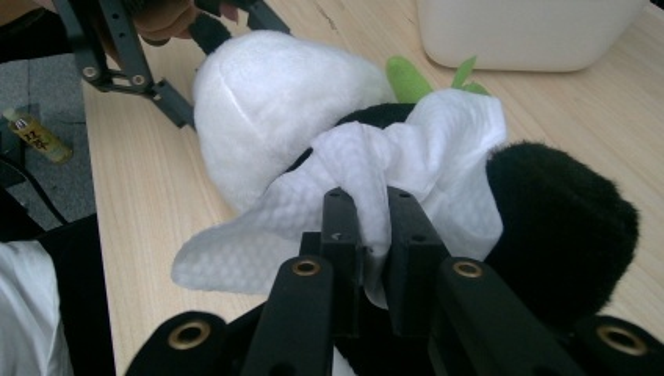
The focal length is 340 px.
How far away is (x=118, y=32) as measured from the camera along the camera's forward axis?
176mm

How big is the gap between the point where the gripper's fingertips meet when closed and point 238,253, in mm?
45

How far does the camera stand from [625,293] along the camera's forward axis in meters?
0.23

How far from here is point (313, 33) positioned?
368 millimetres

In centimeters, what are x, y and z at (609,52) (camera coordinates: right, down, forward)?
(28.1, -13.7, 34.2)

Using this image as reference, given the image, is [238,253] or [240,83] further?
[240,83]

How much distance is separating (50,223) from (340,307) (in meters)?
1.25

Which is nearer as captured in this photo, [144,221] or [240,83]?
[240,83]

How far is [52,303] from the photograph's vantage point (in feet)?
1.06

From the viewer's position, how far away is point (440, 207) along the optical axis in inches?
4.71

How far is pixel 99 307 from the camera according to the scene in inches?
13.59

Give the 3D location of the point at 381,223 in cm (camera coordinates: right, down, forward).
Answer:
(1.3, 0.9, 9.1)

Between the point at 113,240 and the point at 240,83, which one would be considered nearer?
the point at 240,83

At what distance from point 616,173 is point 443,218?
0.807ft

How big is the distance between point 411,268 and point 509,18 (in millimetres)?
282

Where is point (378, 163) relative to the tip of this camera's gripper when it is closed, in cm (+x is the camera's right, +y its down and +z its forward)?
(0.7, -1.5, 0.1)

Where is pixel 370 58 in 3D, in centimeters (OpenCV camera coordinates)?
(3.9, -13.1, 34.6)

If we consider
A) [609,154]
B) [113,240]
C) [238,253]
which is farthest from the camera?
[609,154]

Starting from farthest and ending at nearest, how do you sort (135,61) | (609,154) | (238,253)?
(609,154) > (135,61) > (238,253)

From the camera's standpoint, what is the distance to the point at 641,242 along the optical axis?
24.2 centimetres

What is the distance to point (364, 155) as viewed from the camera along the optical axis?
10.8 centimetres

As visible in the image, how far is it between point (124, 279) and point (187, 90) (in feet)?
0.61

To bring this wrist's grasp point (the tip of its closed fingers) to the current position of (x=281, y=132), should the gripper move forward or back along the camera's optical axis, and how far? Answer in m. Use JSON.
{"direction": "forward", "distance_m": 0.044}

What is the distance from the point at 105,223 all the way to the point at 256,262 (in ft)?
0.66

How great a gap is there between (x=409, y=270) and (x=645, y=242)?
0.27 meters

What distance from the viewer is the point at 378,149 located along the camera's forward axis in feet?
0.39

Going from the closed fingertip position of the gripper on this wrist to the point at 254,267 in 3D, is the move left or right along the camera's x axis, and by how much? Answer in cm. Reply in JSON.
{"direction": "left", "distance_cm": 3.6}
